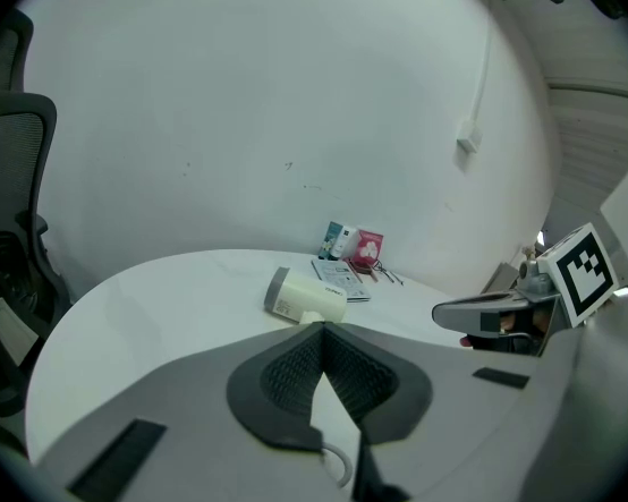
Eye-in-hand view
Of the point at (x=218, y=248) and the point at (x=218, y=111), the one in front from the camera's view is the point at (x=218, y=111).
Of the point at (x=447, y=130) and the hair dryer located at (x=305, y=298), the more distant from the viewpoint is the point at (x=447, y=130).
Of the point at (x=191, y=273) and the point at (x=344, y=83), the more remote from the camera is the point at (x=344, y=83).
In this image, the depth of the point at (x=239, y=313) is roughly 0.23 metres.
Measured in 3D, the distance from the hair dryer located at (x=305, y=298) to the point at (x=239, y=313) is 0.10 metres.
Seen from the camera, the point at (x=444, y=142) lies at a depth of 0.41 metres.
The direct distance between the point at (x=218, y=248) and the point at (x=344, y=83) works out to 0.53 metres.
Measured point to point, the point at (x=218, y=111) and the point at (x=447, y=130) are 0.66 metres apart.
